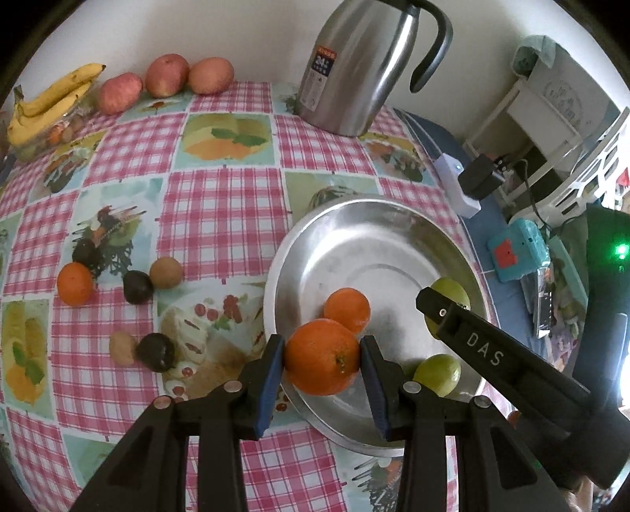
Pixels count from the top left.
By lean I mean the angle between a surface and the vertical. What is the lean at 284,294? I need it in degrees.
35°
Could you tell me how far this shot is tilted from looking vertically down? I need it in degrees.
31°
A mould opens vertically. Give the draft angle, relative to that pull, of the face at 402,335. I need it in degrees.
88°
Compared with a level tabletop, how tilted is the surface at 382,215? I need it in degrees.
58°
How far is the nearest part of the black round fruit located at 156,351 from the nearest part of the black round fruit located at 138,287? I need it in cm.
3 cm
